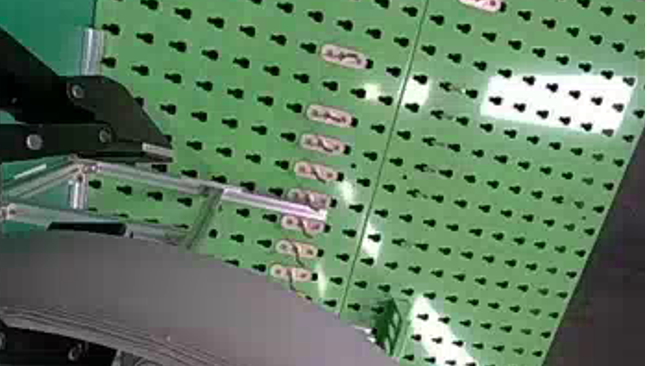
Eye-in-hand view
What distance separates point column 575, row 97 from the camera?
About 0.756m.
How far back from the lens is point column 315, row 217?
About 0.708m.
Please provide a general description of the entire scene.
The view is tilted and shows green panels covered with rows of dark keyhole-shaped openings, with bright reflections on their glossy surface. A line of small, pale pinkish pieces runs down the panels. Black and silvery mechanical parts enter from the left, and a large curved grey form occupies the lower left.
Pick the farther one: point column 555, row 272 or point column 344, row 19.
Point column 555, row 272.
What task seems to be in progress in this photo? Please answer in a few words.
Possibly handling items on a pegboard
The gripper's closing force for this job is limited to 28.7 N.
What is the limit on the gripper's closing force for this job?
The gripper's closing force is limited to 28.7 N.
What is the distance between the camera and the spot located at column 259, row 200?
About 0.693m.
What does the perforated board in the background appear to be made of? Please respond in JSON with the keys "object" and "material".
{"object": "perforated board", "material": "painted metal"}
